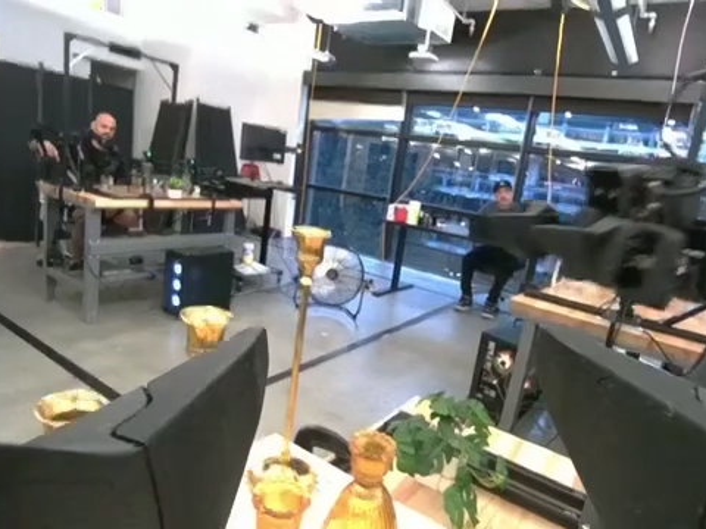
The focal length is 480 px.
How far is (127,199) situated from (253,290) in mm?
1533

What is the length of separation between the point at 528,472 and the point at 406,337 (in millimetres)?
3156

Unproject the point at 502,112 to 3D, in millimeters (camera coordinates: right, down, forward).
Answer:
(1488, -1516, 4717)

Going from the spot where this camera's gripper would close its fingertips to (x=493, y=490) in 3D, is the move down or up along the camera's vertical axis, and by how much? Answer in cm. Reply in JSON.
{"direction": "down", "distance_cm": 31.0}

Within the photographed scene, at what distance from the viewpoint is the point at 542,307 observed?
1.873m

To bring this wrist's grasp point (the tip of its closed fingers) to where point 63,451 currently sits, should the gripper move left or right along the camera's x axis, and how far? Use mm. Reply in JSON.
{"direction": "left", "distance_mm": 40}

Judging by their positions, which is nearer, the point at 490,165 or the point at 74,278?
the point at 74,278

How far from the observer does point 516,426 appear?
2067 mm

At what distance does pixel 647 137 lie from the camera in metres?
4.153

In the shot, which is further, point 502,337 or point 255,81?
point 255,81

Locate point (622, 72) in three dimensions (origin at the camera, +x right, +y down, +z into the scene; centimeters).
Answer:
(241.1, -171.5, 418.8)

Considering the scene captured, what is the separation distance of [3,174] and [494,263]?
4555mm

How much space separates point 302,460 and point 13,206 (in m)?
5.007

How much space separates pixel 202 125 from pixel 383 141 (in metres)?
2.057

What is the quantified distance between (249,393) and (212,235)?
407.0cm

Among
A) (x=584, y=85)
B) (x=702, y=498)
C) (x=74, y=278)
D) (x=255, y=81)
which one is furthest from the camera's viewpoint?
(x=255, y=81)

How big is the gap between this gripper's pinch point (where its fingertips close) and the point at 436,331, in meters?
4.053

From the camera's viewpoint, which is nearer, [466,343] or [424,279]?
[466,343]

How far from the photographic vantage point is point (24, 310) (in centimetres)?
333.6

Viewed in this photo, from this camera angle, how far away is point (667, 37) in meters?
4.009

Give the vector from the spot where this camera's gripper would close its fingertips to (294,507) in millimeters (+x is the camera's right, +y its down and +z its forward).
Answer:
(-50, 140, 202)

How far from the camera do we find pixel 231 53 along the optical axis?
16.993ft

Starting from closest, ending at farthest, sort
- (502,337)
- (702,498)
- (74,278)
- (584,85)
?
(702,498)
(502,337)
(74,278)
(584,85)

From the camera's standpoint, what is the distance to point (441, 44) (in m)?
4.950

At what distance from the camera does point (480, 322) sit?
14.592 feet

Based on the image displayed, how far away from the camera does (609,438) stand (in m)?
0.079

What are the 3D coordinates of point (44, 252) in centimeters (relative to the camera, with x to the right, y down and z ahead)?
(-232.8, -9.4, 361.4)
